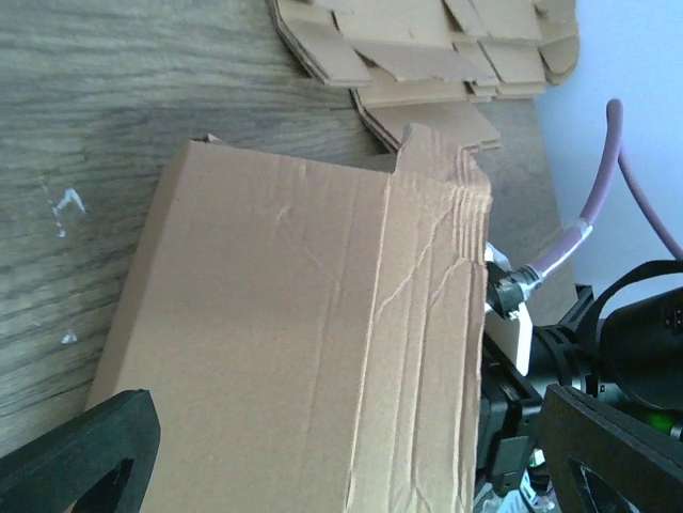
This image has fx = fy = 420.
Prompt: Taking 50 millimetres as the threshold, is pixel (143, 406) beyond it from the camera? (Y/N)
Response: Y

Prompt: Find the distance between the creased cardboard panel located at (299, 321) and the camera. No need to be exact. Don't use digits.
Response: one hundred sixty-five millimetres

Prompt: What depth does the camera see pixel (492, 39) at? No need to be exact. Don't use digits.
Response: four hundred ninety-six millimetres

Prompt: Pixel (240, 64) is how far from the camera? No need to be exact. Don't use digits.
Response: two hundred sixty-eight millimetres

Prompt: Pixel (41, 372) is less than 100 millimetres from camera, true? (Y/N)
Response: N

